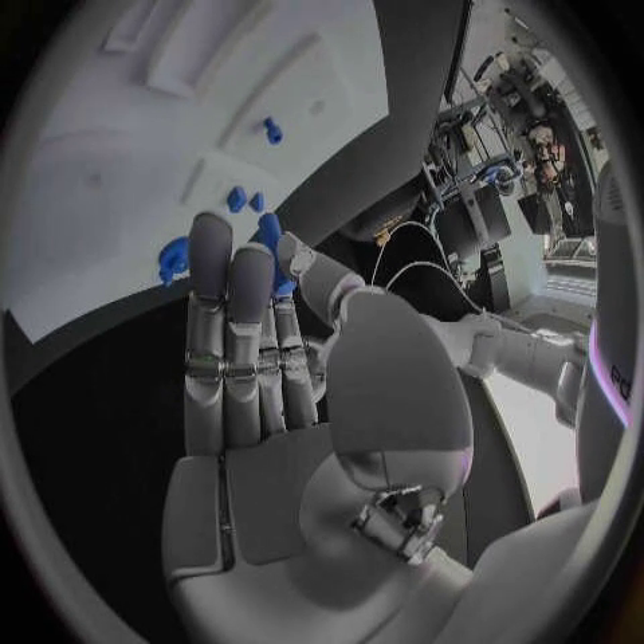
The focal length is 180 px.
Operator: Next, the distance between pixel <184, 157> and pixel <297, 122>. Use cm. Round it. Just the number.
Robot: 11
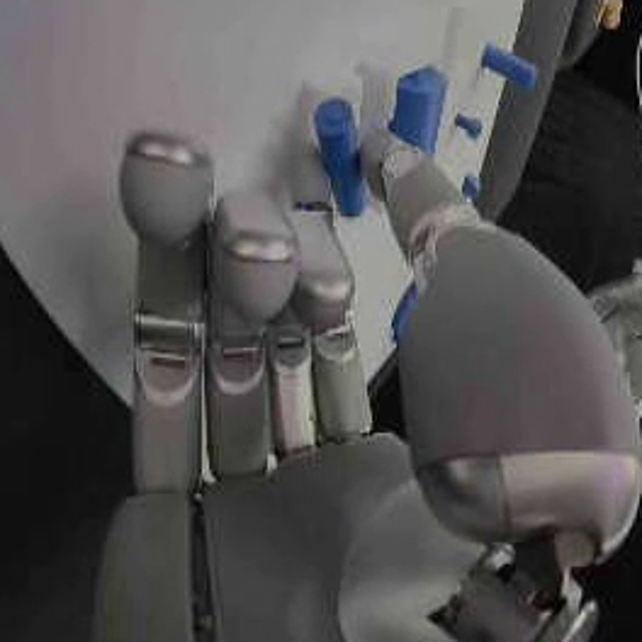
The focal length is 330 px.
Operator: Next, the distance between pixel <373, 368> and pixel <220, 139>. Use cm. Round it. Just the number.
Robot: 30
